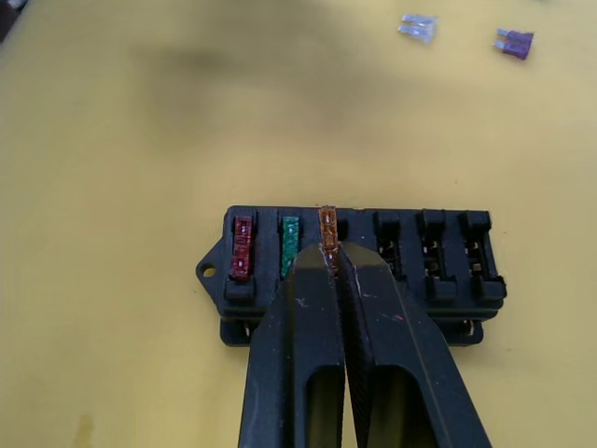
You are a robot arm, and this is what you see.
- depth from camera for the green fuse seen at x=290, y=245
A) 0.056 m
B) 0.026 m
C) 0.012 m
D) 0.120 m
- D
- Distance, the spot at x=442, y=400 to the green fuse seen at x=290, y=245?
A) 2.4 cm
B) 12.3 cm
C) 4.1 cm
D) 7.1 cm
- D
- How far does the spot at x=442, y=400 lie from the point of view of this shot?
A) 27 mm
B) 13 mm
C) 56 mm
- C
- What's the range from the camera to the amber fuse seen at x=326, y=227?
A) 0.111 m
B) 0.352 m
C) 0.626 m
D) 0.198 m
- A
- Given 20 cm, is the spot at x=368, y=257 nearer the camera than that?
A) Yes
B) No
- A
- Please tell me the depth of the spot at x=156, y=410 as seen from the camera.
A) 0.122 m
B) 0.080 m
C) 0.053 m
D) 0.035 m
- A
